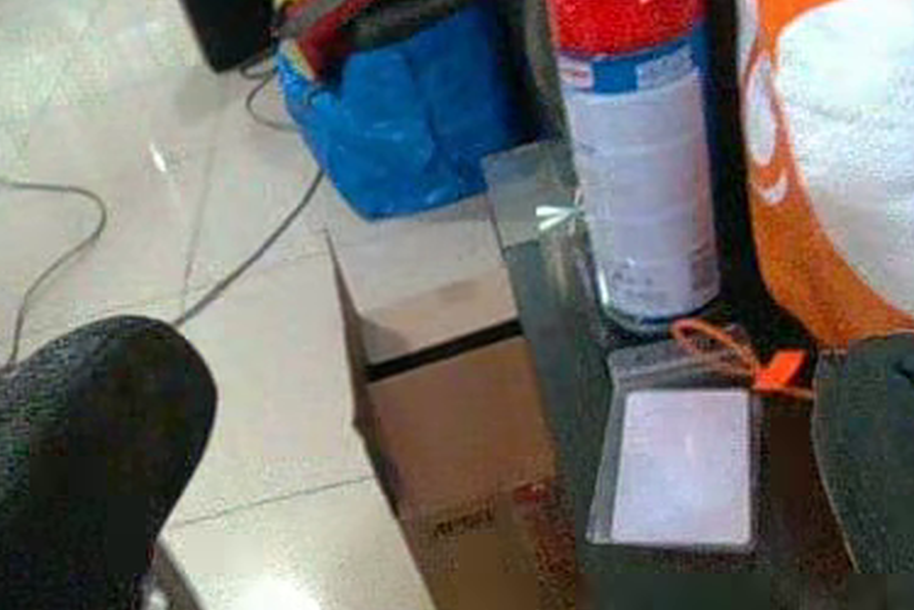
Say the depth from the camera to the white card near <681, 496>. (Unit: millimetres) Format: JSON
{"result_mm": 396}

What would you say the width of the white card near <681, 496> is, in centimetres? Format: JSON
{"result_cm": 5}

